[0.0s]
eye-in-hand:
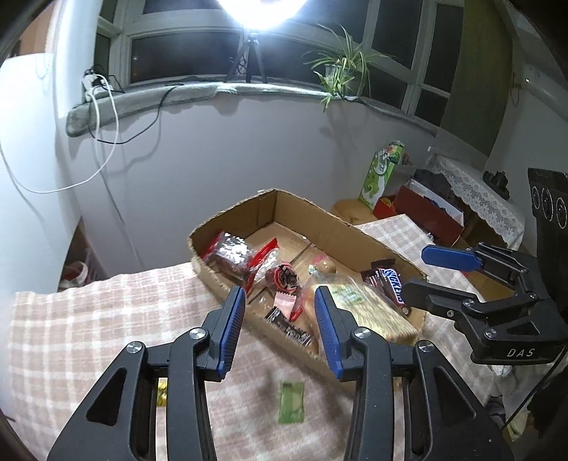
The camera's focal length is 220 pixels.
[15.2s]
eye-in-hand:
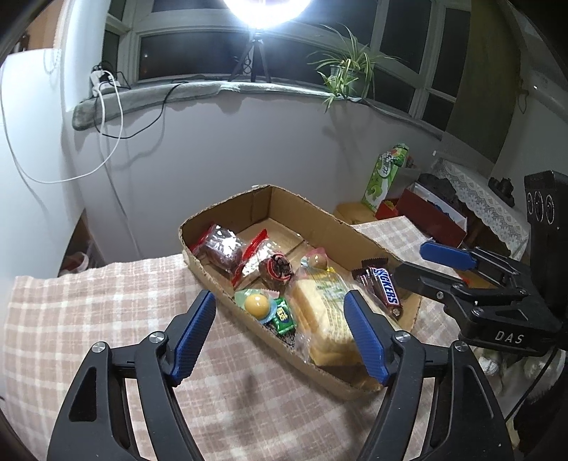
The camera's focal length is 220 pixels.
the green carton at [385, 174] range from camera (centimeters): 77.9
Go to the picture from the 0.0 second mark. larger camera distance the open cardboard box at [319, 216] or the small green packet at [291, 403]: open cardboard box
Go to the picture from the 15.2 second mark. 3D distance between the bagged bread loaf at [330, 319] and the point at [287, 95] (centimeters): 58.6
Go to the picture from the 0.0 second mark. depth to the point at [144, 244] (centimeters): 62.4
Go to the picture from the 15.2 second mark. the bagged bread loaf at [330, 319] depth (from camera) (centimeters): 13.9
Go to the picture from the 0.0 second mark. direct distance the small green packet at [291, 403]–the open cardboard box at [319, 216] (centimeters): 23.1
